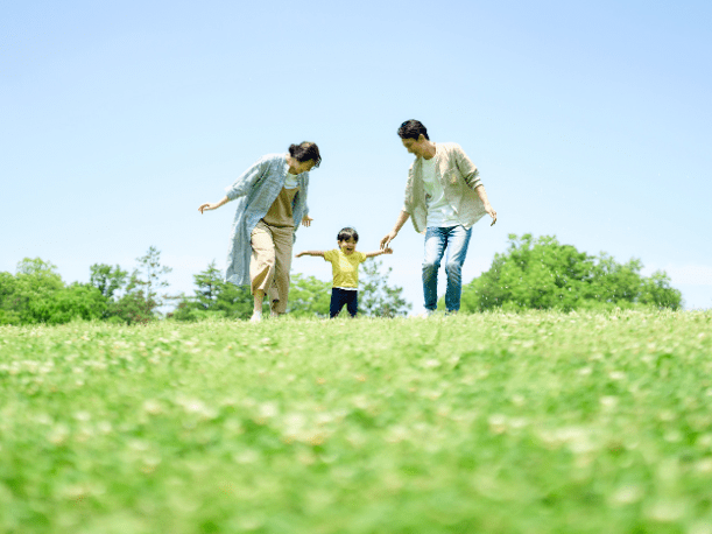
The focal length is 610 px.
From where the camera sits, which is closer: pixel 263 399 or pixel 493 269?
pixel 263 399

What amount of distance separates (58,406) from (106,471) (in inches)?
53.4

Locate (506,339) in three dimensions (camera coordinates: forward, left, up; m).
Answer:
(5.55, -1.39, -0.67)

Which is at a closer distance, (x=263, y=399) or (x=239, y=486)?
(x=239, y=486)

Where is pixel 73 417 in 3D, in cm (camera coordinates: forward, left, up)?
(379, 172, -92)

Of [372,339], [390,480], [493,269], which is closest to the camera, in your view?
[390,480]

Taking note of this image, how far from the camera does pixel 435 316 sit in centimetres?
849

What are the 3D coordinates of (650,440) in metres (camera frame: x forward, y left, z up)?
(2.96, -1.45, -0.85)

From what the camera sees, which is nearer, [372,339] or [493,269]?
[372,339]

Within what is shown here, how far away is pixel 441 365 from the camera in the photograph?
4.46m

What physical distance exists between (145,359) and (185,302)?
51.9 m

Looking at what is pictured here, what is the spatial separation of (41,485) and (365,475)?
151 centimetres

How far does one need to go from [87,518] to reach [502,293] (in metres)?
52.5

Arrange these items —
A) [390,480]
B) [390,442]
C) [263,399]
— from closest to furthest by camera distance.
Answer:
[390,480]
[390,442]
[263,399]

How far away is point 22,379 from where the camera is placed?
4933mm

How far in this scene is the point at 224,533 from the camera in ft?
7.65

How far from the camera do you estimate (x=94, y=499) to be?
8.88 ft

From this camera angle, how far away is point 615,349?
4.90 metres

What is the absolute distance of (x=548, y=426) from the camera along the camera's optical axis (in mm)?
3137

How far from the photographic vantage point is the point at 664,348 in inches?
191

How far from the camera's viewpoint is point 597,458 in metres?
2.70

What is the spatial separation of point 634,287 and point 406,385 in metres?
56.8

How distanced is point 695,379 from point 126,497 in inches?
138
